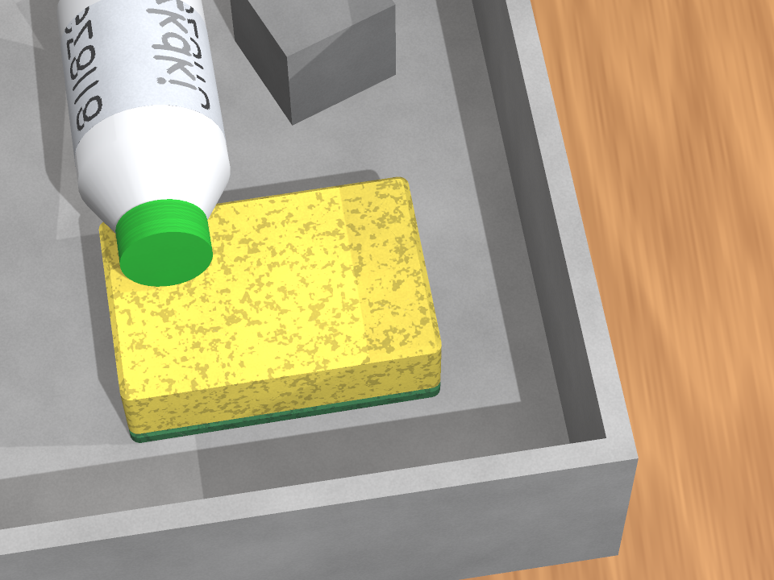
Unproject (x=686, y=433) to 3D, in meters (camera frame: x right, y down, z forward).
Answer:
(0.100, 0.048, 0.774)

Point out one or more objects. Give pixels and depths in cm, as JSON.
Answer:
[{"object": "sponge", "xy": [280, 316], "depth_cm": 75.3}]

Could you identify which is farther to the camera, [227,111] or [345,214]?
[227,111]

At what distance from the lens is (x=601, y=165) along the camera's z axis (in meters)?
0.825

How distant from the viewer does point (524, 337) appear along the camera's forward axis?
0.788 meters

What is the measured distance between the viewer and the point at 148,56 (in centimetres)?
75.9

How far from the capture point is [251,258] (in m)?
0.764

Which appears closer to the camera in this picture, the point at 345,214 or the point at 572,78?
the point at 345,214

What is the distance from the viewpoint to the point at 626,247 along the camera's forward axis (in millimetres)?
809

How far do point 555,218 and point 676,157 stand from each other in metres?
0.114

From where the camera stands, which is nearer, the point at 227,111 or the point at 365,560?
the point at 365,560

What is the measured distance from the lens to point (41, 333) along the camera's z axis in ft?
2.594

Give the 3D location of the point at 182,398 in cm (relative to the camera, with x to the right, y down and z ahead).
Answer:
(-6.6, 3.5, 74.6)

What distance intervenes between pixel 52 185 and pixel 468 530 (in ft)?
0.687

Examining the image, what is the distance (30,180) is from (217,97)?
3.45 inches

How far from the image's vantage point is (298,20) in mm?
800

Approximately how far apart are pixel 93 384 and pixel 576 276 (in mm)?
173

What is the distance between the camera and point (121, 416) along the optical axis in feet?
2.543
